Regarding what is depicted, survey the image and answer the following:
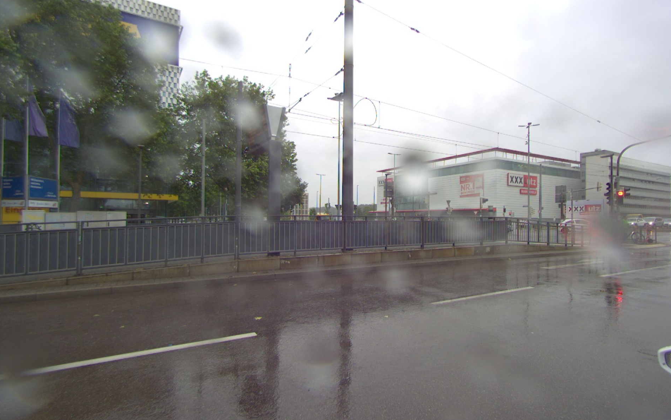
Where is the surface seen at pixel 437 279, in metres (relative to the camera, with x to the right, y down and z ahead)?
(3.24, 2.13, 10.99)

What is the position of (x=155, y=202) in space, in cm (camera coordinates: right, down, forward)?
(-2675, -105, 5196)

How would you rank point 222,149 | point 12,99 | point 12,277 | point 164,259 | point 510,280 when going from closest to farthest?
1. point 12,277
2. point 164,259
3. point 510,280
4. point 12,99
5. point 222,149

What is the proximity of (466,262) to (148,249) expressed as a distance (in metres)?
8.59

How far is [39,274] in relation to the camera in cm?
622

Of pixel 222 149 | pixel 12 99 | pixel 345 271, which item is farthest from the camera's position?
pixel 222 149

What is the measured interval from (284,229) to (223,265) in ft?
5.50

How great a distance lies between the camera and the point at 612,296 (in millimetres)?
20011

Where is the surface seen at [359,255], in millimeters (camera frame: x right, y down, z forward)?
(658, 1186, 9366)

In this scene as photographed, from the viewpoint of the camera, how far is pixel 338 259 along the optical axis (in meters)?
9.05

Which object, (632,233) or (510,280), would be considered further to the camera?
(632,233)

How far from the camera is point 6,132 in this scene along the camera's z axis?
2612 centimetres

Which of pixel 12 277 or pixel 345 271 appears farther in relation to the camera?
pixel 345 271

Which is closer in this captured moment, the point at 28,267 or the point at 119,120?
the point at 28,267

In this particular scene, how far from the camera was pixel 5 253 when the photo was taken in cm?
581

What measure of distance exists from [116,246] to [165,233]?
34.3 inches

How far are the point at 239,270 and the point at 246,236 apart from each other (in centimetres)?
77

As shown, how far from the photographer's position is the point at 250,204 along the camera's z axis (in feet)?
125

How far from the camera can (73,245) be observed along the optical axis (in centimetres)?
631

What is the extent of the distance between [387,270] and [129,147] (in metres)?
36.0

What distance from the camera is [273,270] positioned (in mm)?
7905

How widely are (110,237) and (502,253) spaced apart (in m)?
11.2

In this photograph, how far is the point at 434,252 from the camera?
35.7 feet
